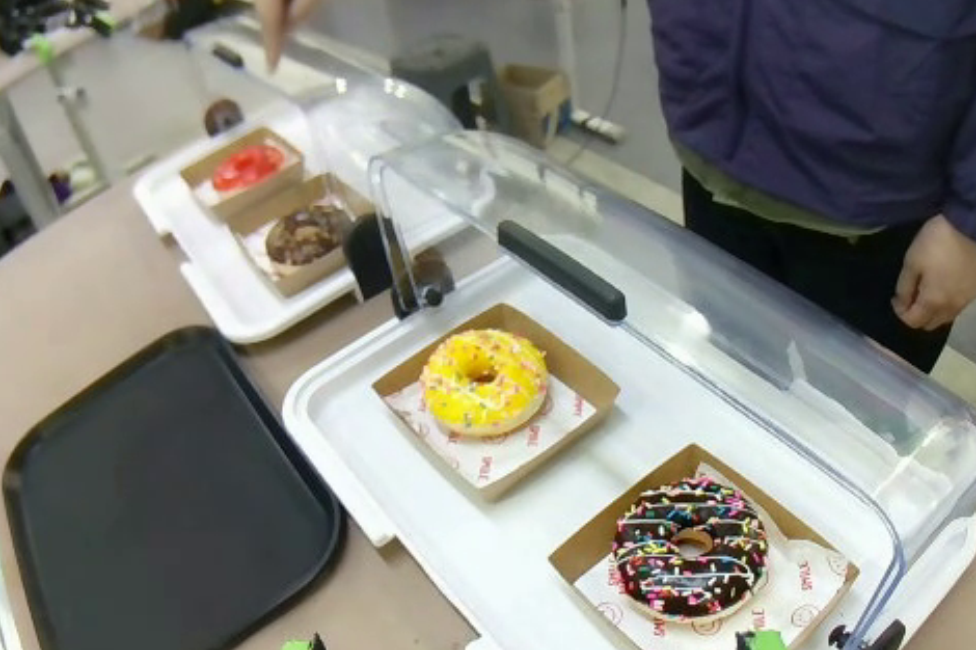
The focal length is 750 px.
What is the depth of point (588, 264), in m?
0.402
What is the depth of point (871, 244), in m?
0.693
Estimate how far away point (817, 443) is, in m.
0.309
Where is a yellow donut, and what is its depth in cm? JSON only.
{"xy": [484, 378], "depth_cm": 55.7}
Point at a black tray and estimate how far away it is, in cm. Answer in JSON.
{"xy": [171, 518], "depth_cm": 52.9}
